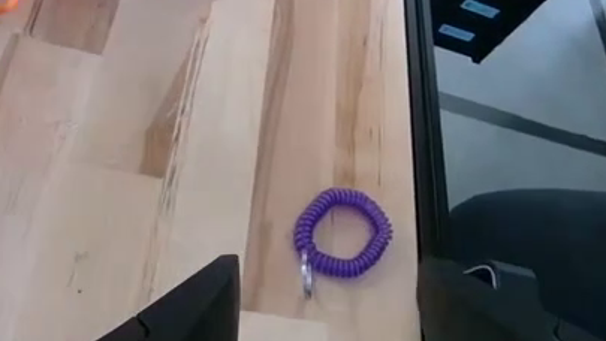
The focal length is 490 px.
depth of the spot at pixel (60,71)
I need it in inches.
9.4 in.
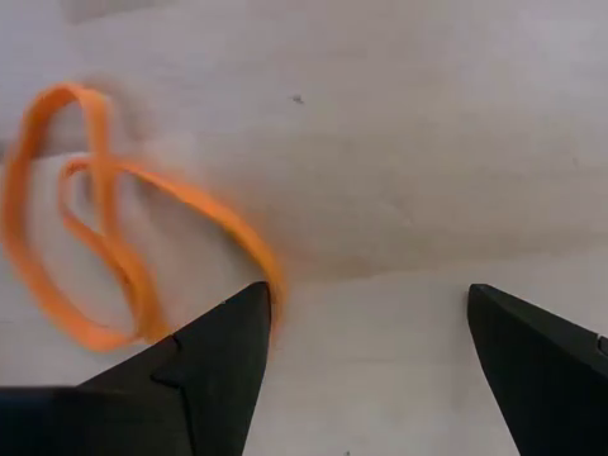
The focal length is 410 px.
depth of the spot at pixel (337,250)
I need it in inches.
4.2 in.
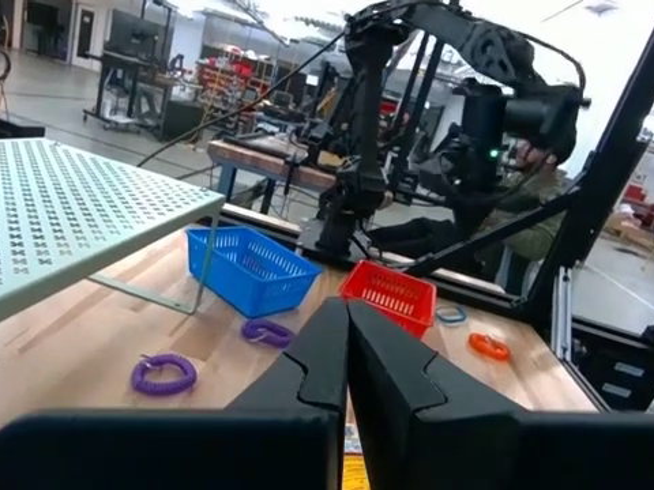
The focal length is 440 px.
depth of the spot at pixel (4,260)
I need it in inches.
8.4 in.
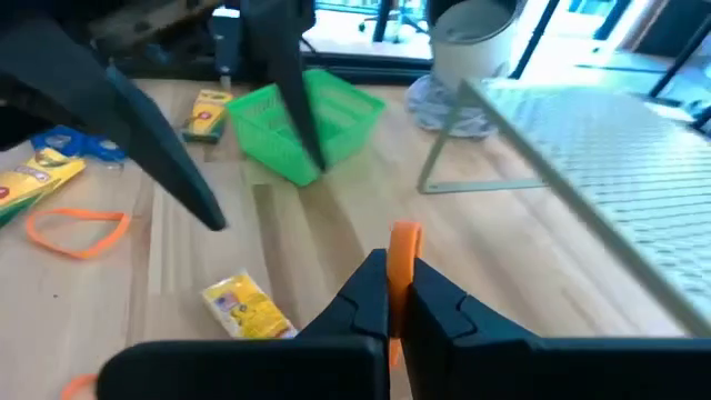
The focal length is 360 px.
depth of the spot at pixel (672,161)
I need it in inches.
11.2 in.
